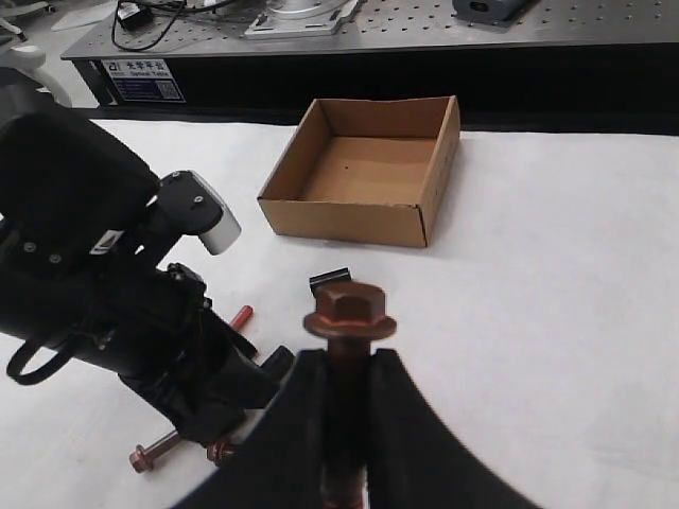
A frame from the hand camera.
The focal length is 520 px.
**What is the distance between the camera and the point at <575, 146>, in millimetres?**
about 468 mm

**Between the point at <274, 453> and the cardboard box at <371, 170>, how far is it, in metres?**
about 0.445 m

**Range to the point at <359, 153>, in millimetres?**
about 528 mm

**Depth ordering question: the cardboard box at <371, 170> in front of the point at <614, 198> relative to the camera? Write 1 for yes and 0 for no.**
0

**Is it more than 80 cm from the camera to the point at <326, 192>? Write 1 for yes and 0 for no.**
0

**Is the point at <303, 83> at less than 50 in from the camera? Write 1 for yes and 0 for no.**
1

